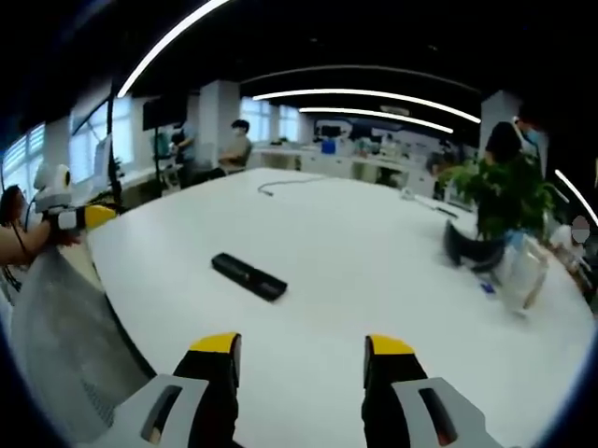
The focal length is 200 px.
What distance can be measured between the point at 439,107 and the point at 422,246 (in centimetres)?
483.9

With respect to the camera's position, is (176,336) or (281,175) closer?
(176,336)

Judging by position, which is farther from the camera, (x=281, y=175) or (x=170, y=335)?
(x=281, y=175)

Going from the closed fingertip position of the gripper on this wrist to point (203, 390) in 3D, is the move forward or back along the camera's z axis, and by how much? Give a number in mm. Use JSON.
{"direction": "back", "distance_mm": 77}

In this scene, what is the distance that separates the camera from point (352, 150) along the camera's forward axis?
3.069 meters

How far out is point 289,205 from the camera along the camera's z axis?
0.626 m

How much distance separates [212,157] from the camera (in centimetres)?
290.3

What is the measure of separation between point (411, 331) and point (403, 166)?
262.7cm

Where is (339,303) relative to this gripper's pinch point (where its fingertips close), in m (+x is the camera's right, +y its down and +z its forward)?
(0.047, 0.039, 0.145)

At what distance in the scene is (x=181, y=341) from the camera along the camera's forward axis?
0.632ft

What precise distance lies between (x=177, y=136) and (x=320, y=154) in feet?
6.576

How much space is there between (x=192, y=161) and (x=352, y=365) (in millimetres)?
2901

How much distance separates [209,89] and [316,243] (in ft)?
13.539

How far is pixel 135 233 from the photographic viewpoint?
1.402 ft

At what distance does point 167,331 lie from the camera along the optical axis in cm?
20.0

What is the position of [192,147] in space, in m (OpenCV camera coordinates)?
(-1.503, -1.298, 2.286)

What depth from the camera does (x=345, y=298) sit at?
11.10 inches

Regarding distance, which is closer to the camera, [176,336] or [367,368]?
[367,368]

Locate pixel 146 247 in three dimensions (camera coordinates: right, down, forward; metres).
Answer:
(-0.366, 0.021, 0.370)

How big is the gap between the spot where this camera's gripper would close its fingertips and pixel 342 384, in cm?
11.0

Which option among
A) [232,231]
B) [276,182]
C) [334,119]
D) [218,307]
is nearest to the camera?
[218,307]

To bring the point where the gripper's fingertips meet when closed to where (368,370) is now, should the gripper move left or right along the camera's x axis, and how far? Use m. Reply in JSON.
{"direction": "right", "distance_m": 0.022}

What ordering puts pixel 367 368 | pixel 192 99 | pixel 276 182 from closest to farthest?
1. pixel 367 368
2. pixel 276 182
3. pixel 192 99

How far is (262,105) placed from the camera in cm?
418.5

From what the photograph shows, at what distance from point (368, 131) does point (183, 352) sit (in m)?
5.209

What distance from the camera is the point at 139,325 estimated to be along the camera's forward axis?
0.194 metres

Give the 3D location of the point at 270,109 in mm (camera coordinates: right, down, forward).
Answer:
(-775, -3462, 4446)
